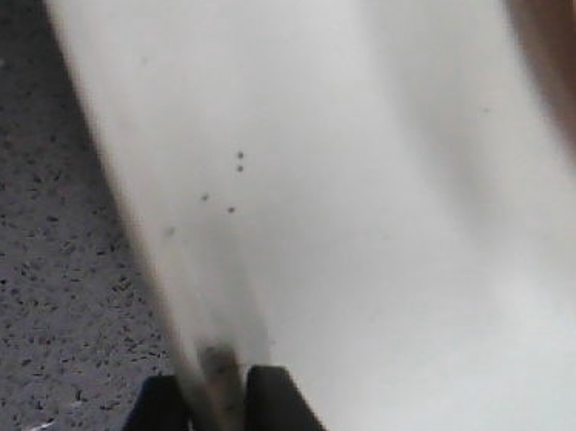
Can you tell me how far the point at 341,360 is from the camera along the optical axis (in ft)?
0.463

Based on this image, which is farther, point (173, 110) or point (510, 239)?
point (510, 239)

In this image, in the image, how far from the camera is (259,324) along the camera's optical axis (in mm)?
136

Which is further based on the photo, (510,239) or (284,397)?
(510,239)

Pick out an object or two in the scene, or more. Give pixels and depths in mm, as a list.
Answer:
- tray (354, 203): 140 mm

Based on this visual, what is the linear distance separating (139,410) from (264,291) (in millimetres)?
42

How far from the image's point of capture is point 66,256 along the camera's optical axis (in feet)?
0.801

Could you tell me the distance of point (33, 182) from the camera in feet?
0.794

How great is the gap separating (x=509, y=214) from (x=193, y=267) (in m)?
0.062

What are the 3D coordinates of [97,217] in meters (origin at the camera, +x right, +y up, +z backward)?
(-0.063, -0.001, -0.249)

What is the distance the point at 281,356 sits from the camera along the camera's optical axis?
0.138 m

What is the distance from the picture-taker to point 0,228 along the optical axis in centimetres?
23.7

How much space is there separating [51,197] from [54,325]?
4.2 centimetres

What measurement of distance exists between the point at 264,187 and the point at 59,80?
0.458ft

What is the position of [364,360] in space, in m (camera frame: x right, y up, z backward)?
(0.014, -0.027, -0.142)

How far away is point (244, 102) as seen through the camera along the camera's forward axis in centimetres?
13.2

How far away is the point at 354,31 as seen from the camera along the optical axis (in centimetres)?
13.6

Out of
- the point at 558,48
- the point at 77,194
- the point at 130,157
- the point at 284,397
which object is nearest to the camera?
the point at 284,397
